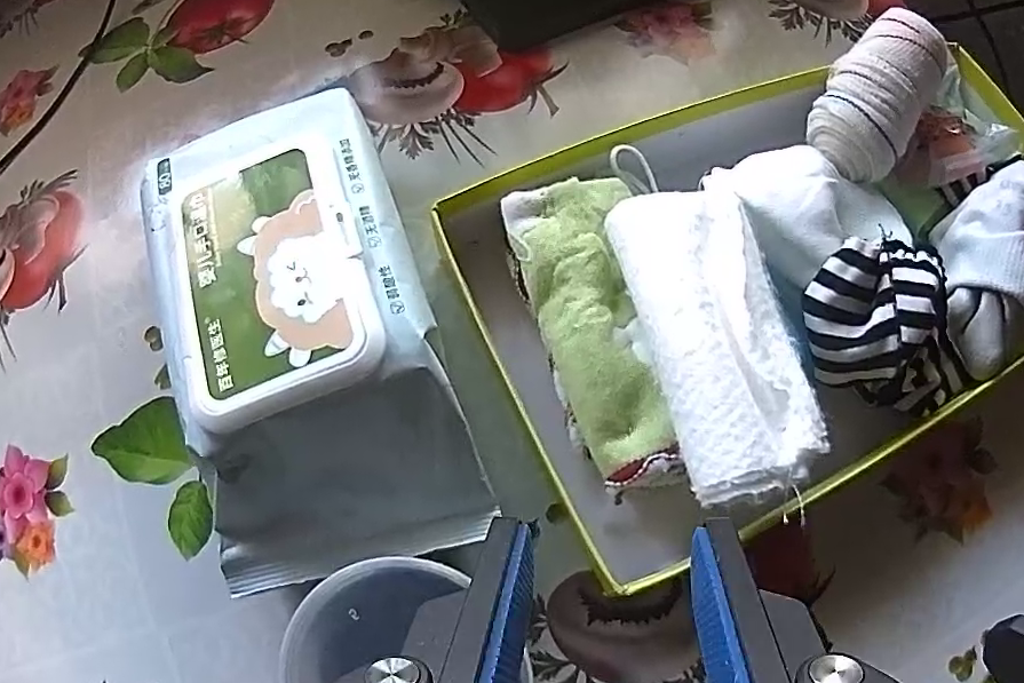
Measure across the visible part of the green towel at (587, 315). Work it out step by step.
Physical size: about 10.6 cm
Endpoints: (561, 182), (622, 486)
Size in the image = sqrt((622 - 561)^2 + (486 - 182)^2) = 310 px
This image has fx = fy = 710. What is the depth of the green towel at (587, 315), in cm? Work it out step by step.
Depth = focal length * physical size / size in the image = 710 * 10.6 / 310 = 24.3 cm
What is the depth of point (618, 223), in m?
0.223
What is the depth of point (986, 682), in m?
0.235
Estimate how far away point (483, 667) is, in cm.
8.3
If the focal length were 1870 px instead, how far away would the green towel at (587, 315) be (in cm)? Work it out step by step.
Depth = focal length * physical size / size in the image = 1870 * 10.6 / 310 = 63.9 cm
